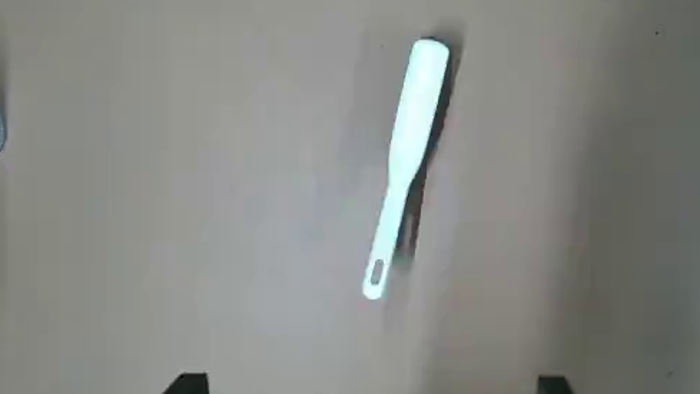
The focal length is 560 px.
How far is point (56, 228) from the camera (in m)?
0.693
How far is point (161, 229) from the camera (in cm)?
68.1
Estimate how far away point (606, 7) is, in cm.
59.3
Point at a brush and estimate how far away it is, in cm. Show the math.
Pixel: (404, 164)
Endpoints: (369, 297), (433, 41)
Size in the image = √((433 − 369)² + (297 − 41)²) = 264 px
Physical size ≈ 27.2 cm
Distance from the camera = focal length × physical size ÷ size in the image = 560 × 27.2 ÷ 264 = 57.7 cm
